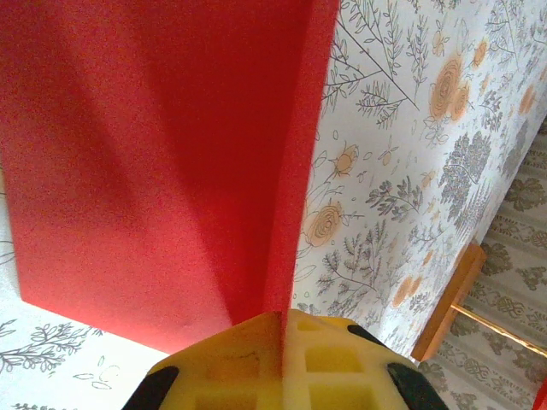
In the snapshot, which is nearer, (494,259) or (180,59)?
(180,59)

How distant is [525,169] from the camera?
652mm

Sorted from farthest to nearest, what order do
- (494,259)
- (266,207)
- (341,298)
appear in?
(494,259) → (341,298) → (266,207)

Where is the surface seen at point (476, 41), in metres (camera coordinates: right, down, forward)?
(0.150, -0.123, 0.247)

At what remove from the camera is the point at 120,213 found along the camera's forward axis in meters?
0.099

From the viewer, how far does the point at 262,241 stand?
5.52 inches

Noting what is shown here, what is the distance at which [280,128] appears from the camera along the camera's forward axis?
0.127m

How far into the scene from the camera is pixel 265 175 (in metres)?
0.130

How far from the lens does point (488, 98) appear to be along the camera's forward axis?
319 millimetres

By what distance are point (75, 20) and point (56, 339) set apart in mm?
93

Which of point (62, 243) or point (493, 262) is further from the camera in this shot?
point (493, 262)

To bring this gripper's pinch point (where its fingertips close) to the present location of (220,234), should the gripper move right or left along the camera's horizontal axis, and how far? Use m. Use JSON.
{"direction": "left", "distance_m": 0.023}

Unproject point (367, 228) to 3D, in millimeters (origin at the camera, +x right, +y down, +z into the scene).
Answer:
(64, 16, 236)

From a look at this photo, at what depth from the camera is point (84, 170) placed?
8.9 cm

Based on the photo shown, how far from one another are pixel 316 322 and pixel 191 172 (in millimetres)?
62

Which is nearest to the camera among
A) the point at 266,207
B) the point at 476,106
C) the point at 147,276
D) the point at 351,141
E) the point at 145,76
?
the point at 145,76

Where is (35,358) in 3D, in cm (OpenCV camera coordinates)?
(-7.5, 4.7, 10.2)

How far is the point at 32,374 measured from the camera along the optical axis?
103 mm

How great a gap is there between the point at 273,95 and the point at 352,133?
0.234 feet

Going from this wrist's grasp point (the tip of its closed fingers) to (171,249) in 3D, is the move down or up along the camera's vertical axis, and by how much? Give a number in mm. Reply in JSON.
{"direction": "up", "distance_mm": 19}

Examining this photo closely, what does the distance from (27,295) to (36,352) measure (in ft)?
0.071

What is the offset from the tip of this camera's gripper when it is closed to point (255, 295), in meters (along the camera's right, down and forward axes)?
(-0.011, 0.005, 0.054)

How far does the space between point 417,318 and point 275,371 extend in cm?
48.1

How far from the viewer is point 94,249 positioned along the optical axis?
99 mm

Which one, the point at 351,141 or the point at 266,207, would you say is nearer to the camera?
the point at 266,207

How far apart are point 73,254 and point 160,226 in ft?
0.085

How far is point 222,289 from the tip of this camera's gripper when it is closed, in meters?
0.049
